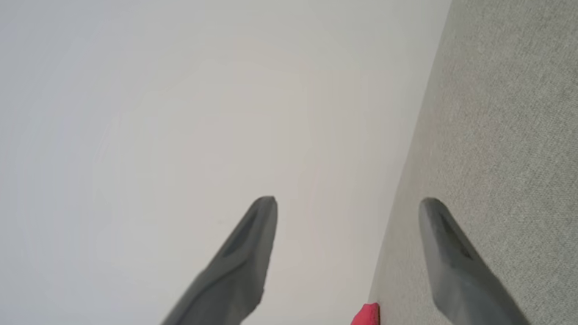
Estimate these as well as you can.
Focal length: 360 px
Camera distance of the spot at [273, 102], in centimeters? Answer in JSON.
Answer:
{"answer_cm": 63.3}
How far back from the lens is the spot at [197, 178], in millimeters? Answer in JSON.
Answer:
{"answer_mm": 715}
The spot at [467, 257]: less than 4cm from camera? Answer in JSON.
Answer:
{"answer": false}
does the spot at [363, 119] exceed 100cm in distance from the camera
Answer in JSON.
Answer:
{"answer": false}
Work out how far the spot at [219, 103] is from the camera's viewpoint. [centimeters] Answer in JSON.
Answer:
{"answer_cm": 63.9}
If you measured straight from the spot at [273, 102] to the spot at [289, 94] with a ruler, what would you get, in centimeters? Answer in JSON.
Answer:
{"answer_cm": 3.2}
